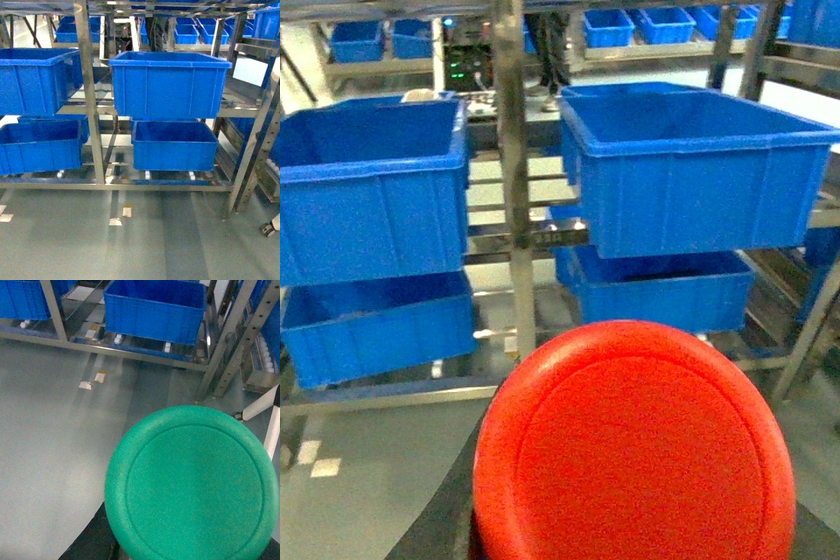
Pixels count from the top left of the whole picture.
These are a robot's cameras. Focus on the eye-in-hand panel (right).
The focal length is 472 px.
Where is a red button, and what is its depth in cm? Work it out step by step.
Position in the image: (635, 448)
Edge pixels: (477, 440), (784, 440)
Apparent span = 784 − 477 = 307 px
Actual span ≈ 4.3 cm
Depth = focal length × actual span / apparent span = 472 × 4.3 / 307 = 6.6 cm
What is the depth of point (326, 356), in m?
1.043
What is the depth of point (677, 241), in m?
0.690
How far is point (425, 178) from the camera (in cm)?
60.4
